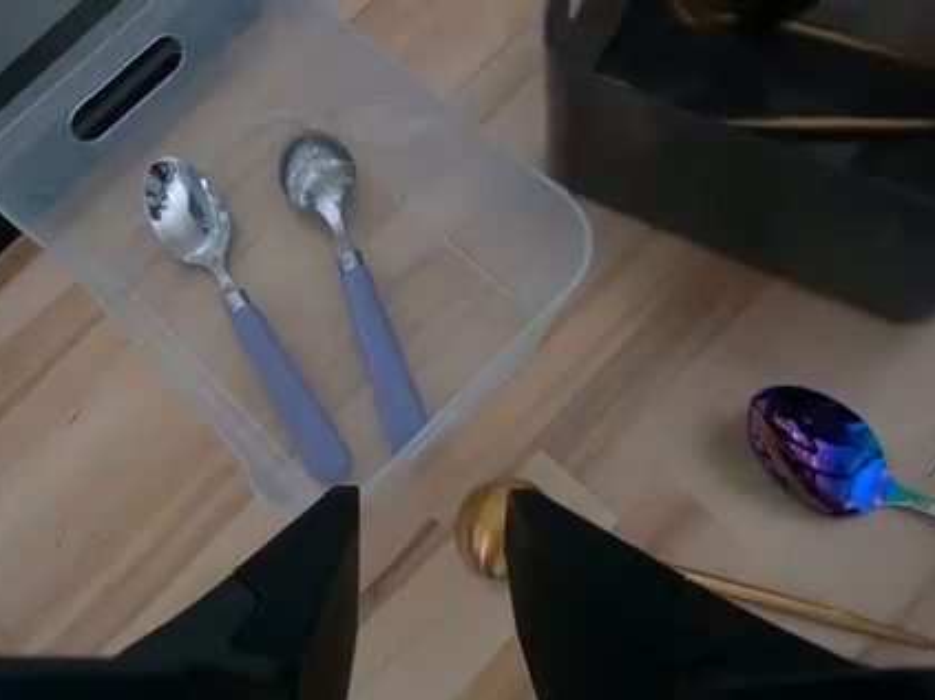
Distance from the fingertips to the purple-bowled teal spoon near column 812, row 440: 20 centimetres.
Horizontally, the long handle near column 907, row 497 is offset from the gripper to the right.
The camera is separated from the long handle near column 907, row 497 by 27 centimetres.
